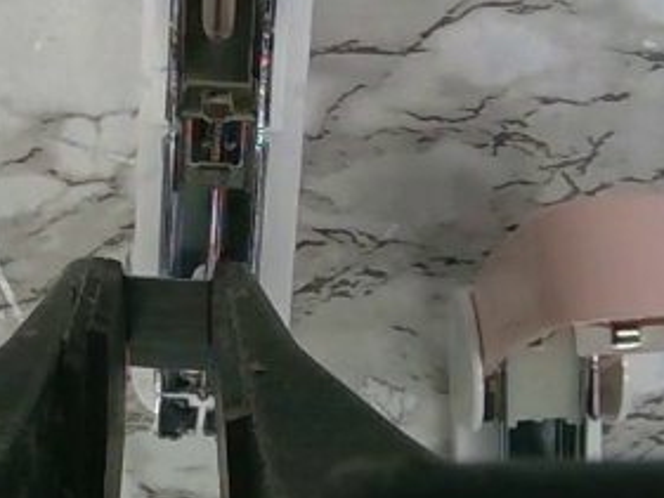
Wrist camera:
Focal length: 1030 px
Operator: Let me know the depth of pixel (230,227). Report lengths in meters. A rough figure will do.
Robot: 0.16 m from the camera.
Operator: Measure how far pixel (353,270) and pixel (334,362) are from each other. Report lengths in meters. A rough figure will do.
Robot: ~0.02 m
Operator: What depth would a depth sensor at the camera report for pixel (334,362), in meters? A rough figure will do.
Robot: It's about 0.21 m away.
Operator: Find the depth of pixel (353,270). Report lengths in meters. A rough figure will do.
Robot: Somewhere near 0.20 m.
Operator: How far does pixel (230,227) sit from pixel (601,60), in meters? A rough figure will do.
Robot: It comes to 0.08 m.
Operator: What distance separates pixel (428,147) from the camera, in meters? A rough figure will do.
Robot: The camera is 0.19 m from pixel (428,147).
